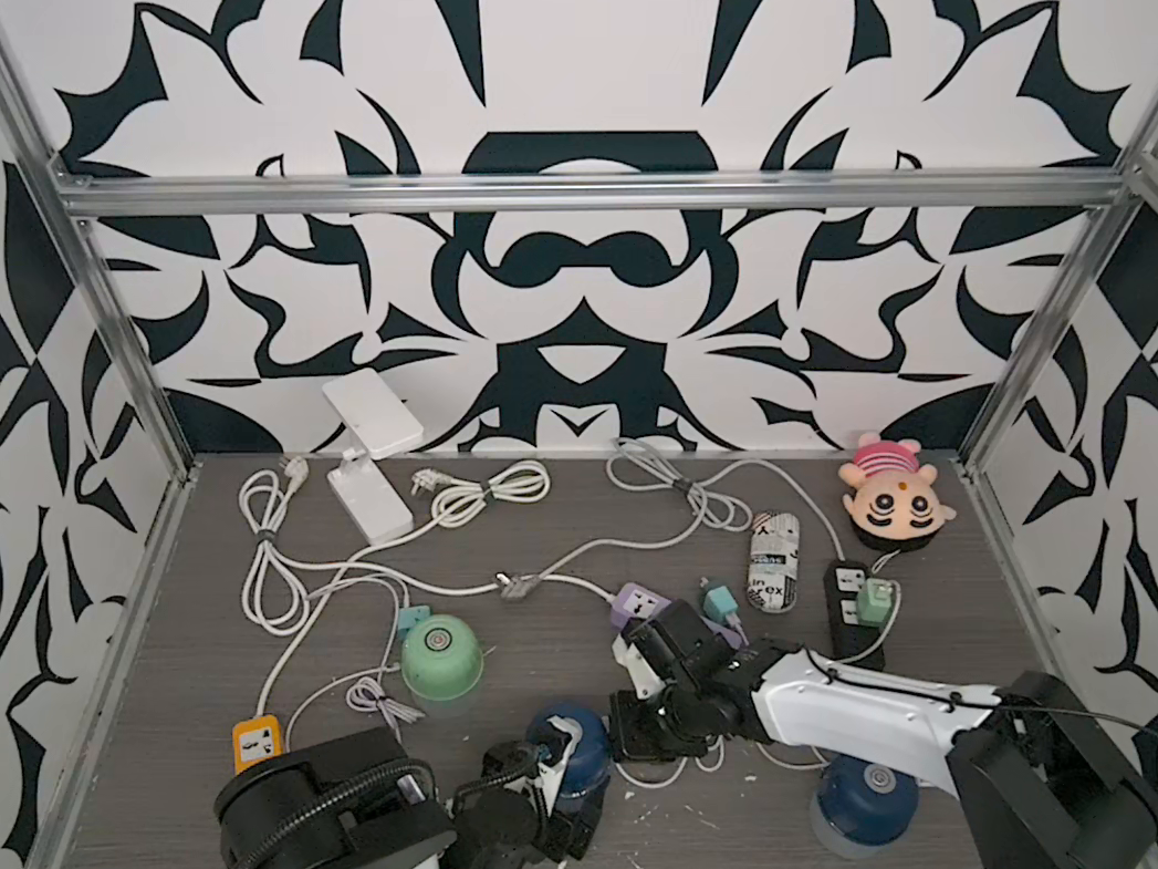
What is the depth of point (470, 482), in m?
1.154
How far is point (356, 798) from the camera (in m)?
0.570
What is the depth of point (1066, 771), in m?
0.523
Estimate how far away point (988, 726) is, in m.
0.512
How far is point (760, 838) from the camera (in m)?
0.878
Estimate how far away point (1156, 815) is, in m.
0.494
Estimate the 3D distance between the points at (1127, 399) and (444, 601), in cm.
83.5
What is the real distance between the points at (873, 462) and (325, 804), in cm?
91.4
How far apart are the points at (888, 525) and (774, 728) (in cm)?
51.8
